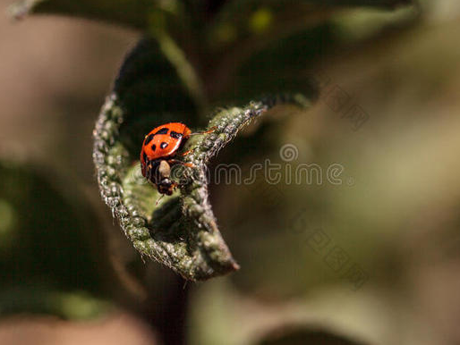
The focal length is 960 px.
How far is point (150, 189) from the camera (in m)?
0.083
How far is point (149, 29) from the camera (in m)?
0.097
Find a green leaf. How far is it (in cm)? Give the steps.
Pixel: (136, 197)
Edge pixels: (141, 43), (188, 279)
Span in pixels = sqrt((188 - 141)^2 + (279 - 43)^2) = 241 px
Physical span ≈ 2.0 cm
Depth = focal length * physical span / span in pixels = 960 * 2.0 / 241 = 8.0 cm
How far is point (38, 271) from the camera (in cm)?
10.6
